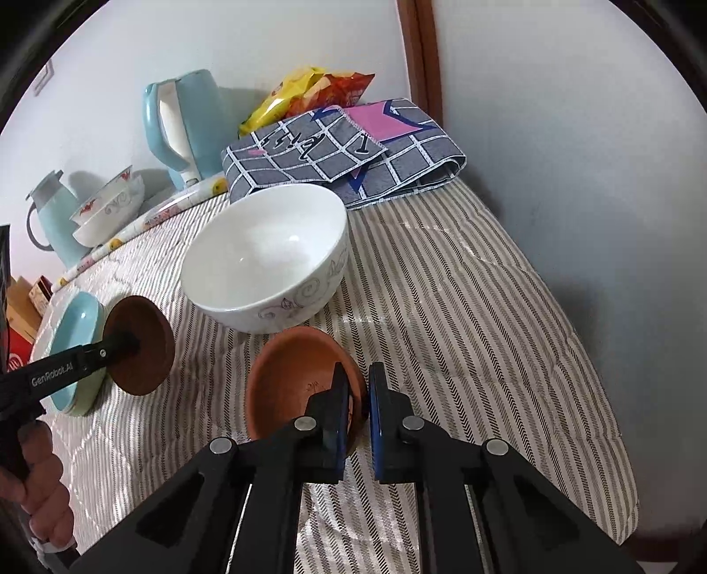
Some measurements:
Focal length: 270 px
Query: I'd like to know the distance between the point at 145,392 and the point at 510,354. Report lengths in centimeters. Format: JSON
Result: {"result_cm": 25}
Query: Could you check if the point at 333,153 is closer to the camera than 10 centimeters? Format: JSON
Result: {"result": false}
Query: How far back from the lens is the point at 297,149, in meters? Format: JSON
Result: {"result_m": 0.28}
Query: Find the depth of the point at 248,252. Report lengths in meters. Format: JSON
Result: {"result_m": 0.21}
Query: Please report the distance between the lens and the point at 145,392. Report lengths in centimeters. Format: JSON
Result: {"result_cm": 14}
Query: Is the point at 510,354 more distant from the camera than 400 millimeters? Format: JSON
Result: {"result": false}
